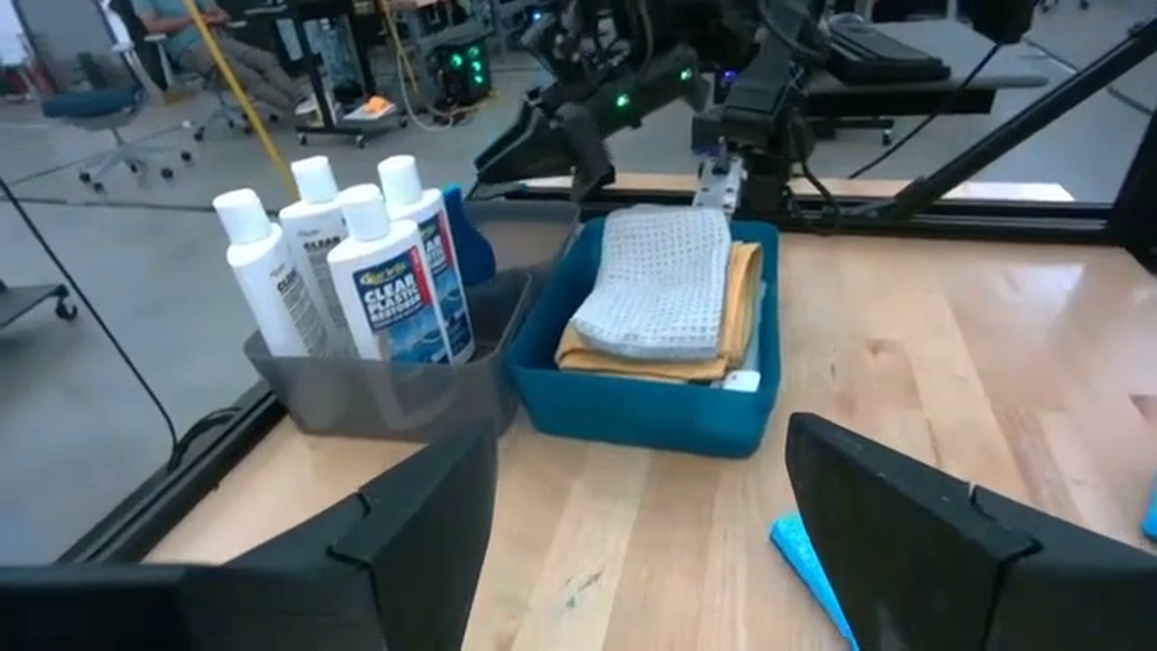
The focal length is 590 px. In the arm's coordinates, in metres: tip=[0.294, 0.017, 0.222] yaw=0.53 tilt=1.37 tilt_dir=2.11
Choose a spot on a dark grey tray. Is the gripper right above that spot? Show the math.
Dark grey tray: at (362, 389)
Where the gripper would land: below the image
Offset right in the image ≈ -0.176 m
Offset up in the image ≈ 0.247 m
Image right, in the arm's axes = (cos(yaw), sin(yaw)) = (cos(0.53), sin(0.53)) = (0.863, 0.506)
Image up, in the arm's axes = (-sin(yaw), cos(yaw)) = (-0.506, 0.863)
Move = offset right * image right + offset up * image up = -0.176 * (0.863, 0.506) + 0.247 * (-0.506, 0.863) = (-0.277, 0.124) m
New position = tip + move = (0.294, 0.017) + (-0.277, 0.124) = (0.017, 0.141) m
Distance to move = sqrt((-0.277)^2 + 0.124^2) = 0.303 m
Lined up (within 0.02 m)? 0.303 >= 0.02, so no
